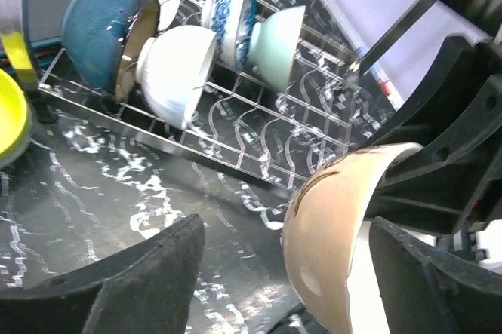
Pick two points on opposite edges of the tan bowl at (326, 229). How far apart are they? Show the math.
Real size ≈ 9.3 cm
Edges: (330, 331), (357, 151)
Size in pixels = sqrt((357 - 330)^2 + (331 - 151)^2) = 182 px
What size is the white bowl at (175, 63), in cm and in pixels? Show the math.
Real size ≈ 10.1 cm
Edges: (155, 113), (190, 26)
Size in pixels = sqrt((190 - 155)^2 + (113 - 26)^2) = 94 px
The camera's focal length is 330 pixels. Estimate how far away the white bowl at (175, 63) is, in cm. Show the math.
Distance from the camera = focal length * real size / size in pixels = 330 * 10.1 / 94 = 35.5 cm
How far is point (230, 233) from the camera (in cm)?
44.0
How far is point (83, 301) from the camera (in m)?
0.064
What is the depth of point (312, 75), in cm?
59.8
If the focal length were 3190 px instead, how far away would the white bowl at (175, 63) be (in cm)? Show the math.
Distance from the camera = focal length * real size / size in pixels = 3190 * 10.1 / 94 = 342.8 cm
